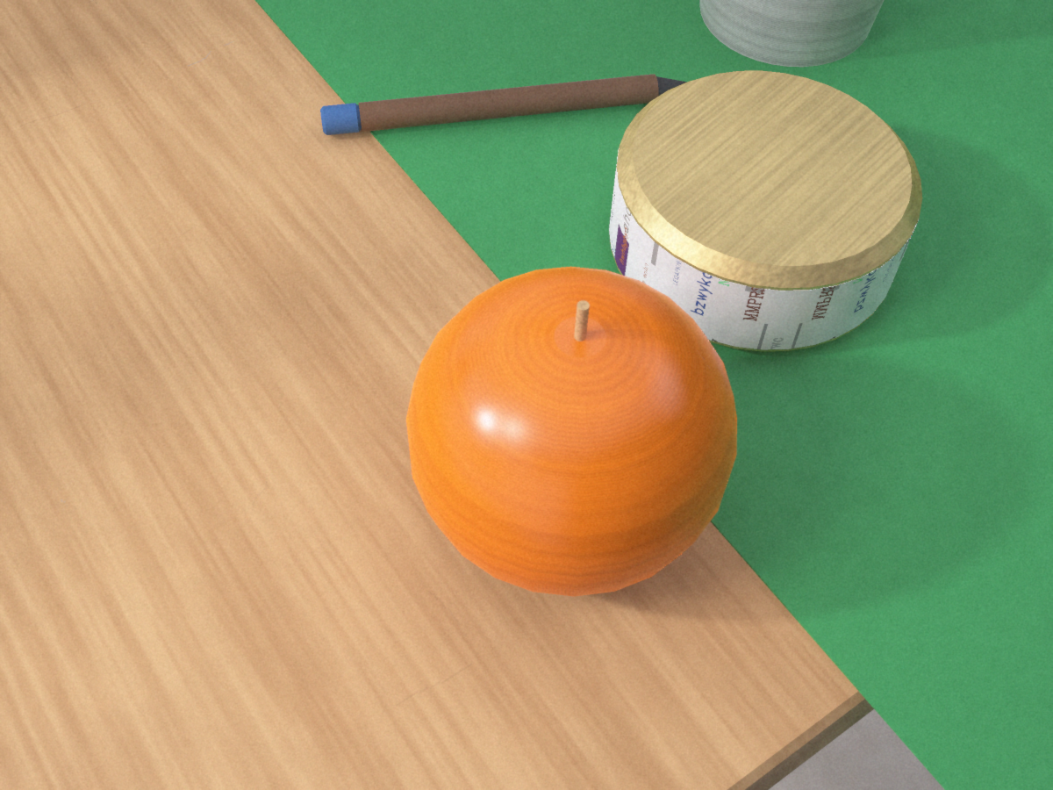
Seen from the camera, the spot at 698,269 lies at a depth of 308 mm.
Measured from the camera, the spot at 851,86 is 398 mm away.
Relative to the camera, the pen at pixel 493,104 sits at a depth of 377 mm.
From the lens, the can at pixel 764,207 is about 315 mm away.
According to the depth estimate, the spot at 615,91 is 382 mm from the camera.
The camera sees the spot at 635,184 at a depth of 320 mm.
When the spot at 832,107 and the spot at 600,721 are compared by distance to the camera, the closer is the spot at 600,721.
